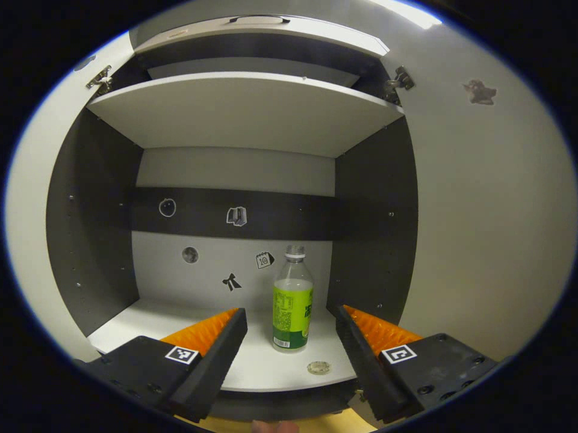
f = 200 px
What is the Euclidean distance between the cabinet shelf seen at (171, 316) and the green-labelled bottle seen at (292, 300)?
Options: 0.318 meters | 0.507 meters | 1.284 meters | 0.807 meters

0.318 meters

Let me know how far beyond the point at (397, 345) the point at (345, 293) sits along the viewing direction.
Options: 0.060 meters | 0.282 meters | 0.028 meters | 0.130 meters

0.282 meters

Tell me how far into the scene the point at (349, 79) sits, measured from the camera.
Options: 1.455 meters | 0.691 meters | 0.156 meters | 0.328 meters

0.328 meters

What's the depth of the green-labelled bottle seen at (292, 300) in this frame?
Options: 0.160 meters | 0.395 meters | 0.251 meters | 0.102 meters

0.251 meters

Given the cabinet shelf seen at (171, 316) and the point at (174, 94), return the one closer to the camera.
Options: the point at (174, 94) | the cabinet shelf seen at (171, 316)

the point at (174, 94)

In this picture, how far from the camera is the point at (170, 170)?
Options: 0.123 meters | 0.381 meters | 0.216 meters | 0.670 meters

0.381 meters

What is the Euclidean distance between the point at (349, 79) and the point at (223, 293)?
Options: 1.477 meters | 0.652 meters | 0.981 meters

0.652 meters

